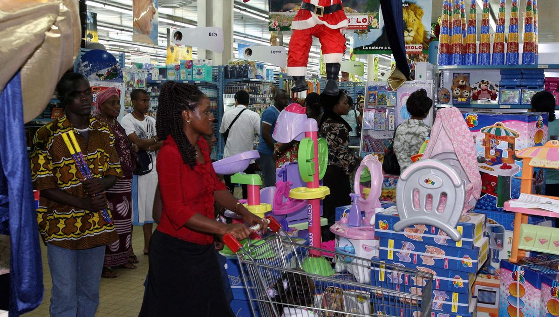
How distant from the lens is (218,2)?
1187 centimetres

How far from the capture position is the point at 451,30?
18.6ft

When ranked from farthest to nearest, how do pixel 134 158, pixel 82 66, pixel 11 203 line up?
pixel 82 66
pixel 134 158
pixel 11 203

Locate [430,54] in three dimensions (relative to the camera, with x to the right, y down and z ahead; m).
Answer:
(2.06, -1.41, 7.11)

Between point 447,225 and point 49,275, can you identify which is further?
point 49,275

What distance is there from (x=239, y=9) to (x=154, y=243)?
1482 centimetres

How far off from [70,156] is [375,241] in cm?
189

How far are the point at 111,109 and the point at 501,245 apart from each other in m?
3.39

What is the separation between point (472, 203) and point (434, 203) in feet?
1.65

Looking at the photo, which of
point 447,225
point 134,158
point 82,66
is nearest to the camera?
point 447,225

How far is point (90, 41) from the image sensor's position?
29.7 ft

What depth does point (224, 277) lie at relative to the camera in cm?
314

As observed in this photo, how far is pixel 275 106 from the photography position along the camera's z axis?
666 cm

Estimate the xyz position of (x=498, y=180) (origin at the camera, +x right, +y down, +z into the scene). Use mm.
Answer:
(1521, 154, 3625)

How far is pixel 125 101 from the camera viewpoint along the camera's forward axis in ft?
27.3

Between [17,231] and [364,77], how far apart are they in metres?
29.6

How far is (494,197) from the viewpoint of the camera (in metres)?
3.65

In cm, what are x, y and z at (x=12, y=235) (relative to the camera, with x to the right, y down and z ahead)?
(-68, 19, 132)

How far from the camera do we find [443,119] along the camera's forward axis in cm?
318

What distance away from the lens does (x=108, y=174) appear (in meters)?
3.12

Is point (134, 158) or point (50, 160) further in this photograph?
point (134, 158)

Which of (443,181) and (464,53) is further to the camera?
(464,53)

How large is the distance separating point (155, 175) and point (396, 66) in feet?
9.10
